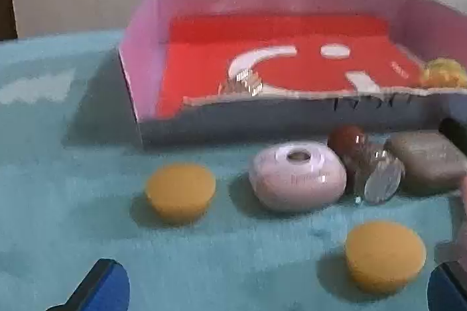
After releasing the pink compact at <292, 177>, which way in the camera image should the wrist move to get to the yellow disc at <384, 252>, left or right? right
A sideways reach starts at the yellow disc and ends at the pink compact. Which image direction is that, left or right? left
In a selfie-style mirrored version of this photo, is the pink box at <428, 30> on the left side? yes
